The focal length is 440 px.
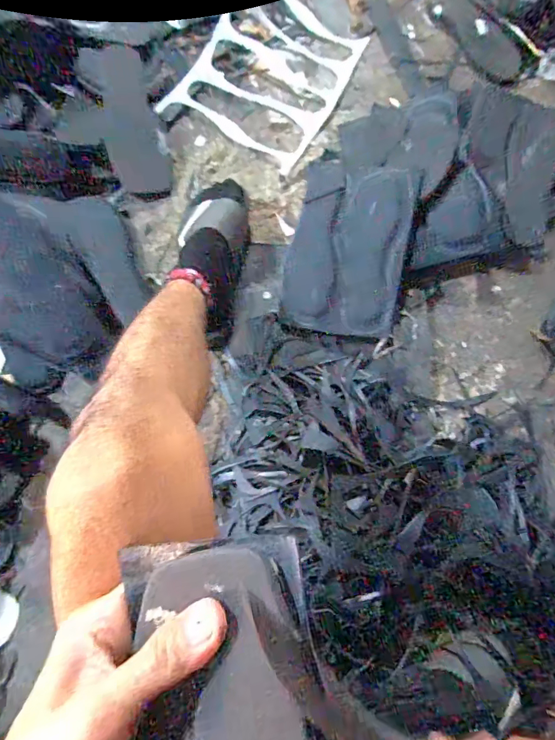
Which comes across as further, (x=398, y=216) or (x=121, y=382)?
(x=398, y=216)

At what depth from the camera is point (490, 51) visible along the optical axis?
79.1cm

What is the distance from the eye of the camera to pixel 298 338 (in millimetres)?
650

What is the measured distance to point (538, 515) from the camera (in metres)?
0.553

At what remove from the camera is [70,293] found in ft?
2.134

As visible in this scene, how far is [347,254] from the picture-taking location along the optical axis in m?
0.657

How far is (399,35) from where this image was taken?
798 millimetres

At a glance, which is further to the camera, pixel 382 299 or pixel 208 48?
pixel 208 48

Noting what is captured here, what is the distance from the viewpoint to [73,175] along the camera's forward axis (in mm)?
689

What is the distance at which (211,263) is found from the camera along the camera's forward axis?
25.72 inches

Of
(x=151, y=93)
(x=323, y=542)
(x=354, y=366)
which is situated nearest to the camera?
(x=323, y=542)

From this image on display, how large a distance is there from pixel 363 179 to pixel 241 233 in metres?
0.202

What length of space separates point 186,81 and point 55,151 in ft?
0.841

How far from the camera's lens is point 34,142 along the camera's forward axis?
67.6 cm

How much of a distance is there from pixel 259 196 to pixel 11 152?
0.382 metres

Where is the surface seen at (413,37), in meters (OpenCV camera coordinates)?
(0.247, -0.605, 0.791)

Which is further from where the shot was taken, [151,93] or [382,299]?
[151,93]

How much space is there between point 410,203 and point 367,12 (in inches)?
18.10

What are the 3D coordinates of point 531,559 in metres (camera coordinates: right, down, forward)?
(0.313, 0.234, 0.536)

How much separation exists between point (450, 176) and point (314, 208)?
0.665ft

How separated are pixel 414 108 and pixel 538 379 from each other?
0.478 metres

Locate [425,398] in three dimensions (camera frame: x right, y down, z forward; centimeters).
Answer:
(20.9, 4.0, 61.7)

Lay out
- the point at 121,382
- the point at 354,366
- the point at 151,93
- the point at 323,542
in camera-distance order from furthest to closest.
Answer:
the point at 151,93, the point at 354,366, the point at 323,542, the point at 121,382
